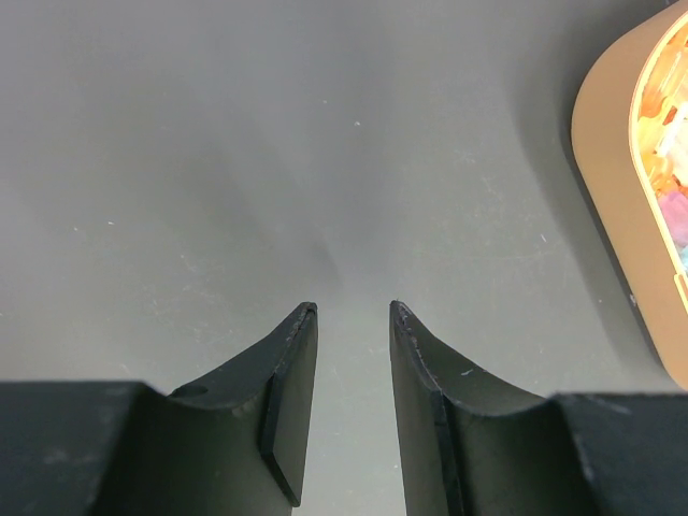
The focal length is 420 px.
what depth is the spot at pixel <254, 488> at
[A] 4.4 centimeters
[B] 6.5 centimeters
[B] 6.5 centimeters
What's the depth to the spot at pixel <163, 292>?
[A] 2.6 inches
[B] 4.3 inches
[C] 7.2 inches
[C] 7.2 inches
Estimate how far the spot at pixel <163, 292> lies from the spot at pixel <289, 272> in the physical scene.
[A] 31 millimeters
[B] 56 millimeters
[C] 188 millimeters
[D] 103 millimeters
[B] 56 millimeters
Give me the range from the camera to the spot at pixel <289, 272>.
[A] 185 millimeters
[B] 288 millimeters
[A] 185 millimeters
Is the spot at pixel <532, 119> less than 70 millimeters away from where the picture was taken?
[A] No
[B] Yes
[A] No
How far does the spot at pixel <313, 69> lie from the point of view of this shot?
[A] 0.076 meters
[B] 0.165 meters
[B] 0.165 meters
